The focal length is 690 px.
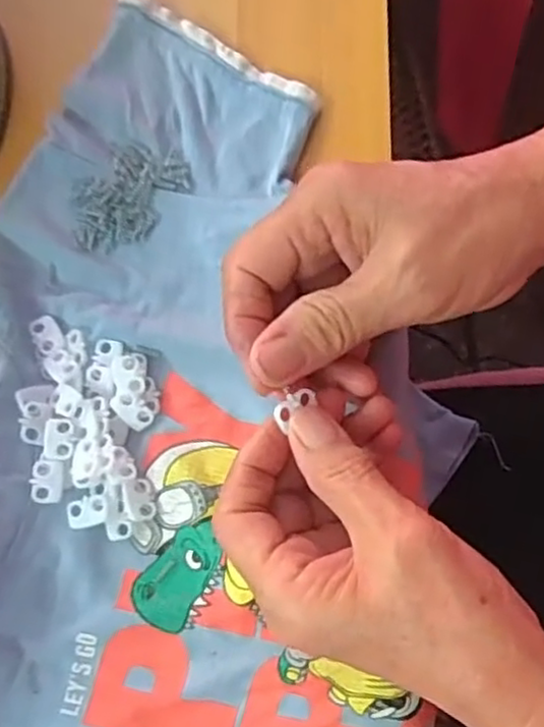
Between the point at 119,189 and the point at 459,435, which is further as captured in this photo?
the point at 459,435

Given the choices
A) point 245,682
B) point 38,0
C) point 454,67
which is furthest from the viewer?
point 454,67

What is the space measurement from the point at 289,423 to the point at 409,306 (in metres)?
0.059

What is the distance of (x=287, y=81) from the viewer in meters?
0.357

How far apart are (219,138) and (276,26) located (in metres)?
0.065

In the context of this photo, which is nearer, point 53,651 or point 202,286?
point 53,651

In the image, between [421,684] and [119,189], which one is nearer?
[421,684]

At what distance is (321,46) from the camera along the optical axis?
14.52 inches

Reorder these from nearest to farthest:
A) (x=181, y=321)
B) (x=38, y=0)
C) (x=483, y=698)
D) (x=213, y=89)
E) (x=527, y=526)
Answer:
(x=483, y=698), (x=181, y=321), (x=213, y=89), (x=38, y=0), (x=527, y=526)

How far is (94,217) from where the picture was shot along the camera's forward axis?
0.353m

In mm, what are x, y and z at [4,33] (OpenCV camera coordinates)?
(-131, -159, 404)

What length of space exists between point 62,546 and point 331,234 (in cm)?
17.1

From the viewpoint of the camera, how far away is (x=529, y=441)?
48.7 centimetres

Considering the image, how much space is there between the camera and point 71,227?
355 mm

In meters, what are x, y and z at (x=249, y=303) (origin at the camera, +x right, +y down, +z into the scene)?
(-0.007, -0.019, 0.257)

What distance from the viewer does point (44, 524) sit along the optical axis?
11.71 inches

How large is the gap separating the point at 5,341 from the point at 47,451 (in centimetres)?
5.4

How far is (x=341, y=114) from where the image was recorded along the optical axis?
1.176 feet

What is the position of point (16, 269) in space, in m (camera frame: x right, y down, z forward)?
(-0.118, -0.040, 0.354)

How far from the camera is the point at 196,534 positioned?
0.967ft

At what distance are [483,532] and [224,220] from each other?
296 millimetres

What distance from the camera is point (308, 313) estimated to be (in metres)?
0.248

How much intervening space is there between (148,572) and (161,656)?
36 mm
